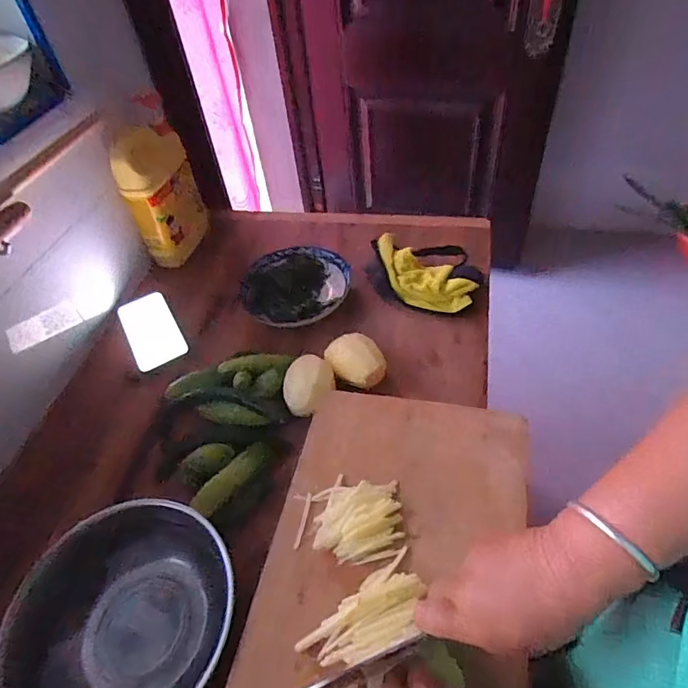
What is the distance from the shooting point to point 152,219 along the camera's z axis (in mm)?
789

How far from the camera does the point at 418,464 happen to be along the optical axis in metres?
0.506

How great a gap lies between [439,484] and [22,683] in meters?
0.413

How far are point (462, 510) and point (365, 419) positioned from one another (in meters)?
0.143

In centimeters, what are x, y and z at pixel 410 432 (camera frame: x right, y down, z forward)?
(7.4, 9.7, 53.0)

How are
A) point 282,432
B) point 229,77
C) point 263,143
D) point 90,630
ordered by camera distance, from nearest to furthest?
point 90,630 → point 282,432 → point 229,77 → point 263,143

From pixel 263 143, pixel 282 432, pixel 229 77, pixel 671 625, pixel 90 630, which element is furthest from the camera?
pixel 263 143

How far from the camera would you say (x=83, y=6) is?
71.4 cm

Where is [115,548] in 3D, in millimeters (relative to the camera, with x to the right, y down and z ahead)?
(-238, 213, 501)

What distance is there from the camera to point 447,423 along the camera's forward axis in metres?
0.529

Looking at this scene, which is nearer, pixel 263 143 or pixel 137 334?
pixel 137 334

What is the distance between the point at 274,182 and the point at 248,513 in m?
1.584

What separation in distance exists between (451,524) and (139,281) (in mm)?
639

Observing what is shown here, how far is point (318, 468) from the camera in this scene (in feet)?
1.673

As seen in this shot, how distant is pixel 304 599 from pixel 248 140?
1.697 meters

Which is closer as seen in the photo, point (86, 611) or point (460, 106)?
point (86, 611)

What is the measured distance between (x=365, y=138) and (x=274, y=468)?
4.469ft

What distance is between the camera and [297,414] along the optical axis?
0.598 m

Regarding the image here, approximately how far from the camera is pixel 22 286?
0.730m

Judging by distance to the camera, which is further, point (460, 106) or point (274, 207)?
point (274, 207)

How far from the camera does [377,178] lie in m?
1.765

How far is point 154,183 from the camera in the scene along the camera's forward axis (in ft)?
2.500

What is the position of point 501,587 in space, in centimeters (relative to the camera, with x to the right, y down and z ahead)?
(10.4, 16.1, 31.7)
